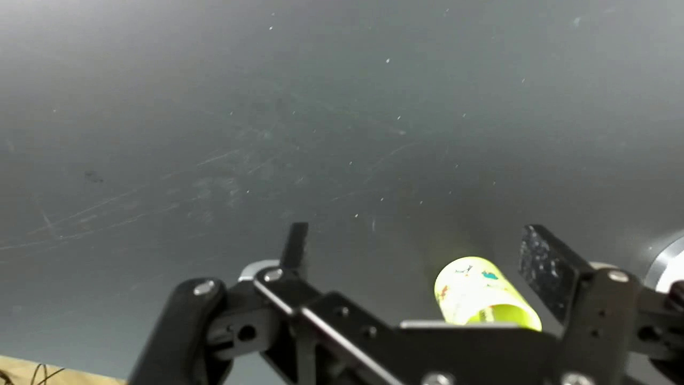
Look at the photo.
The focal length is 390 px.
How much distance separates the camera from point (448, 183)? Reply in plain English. It's 44.3cm away.
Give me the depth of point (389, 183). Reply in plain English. It's roughly 44.2cm from the lens.
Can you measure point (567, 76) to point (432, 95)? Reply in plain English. Roughly 14.1cm in a straight line.
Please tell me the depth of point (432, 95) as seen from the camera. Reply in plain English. About 41.1cm.
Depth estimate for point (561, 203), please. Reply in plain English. That's 45.5cm.
